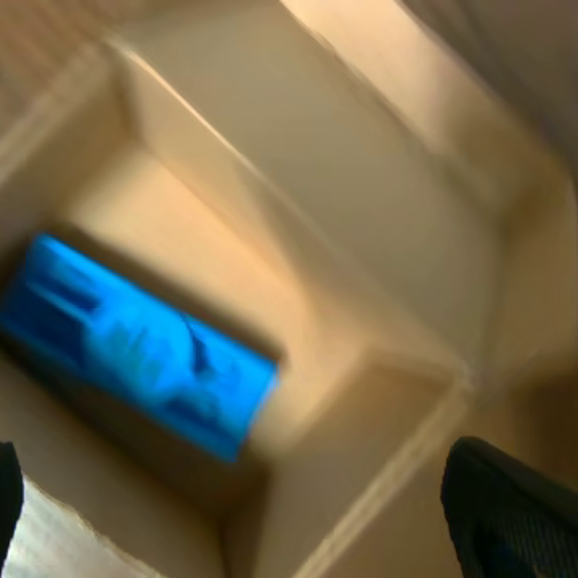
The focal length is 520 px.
Planning a pinch grasp on the blue case at x=93, y=328: how wide is it?
=> Maybe 54 millimeters.
Need depth of the blue case at x=93, y=328 from the camera.
=> 268 millimeters, roughly.
Longest side of the blue case at x=93, y=328 — how long?
=> around 146 millimeters
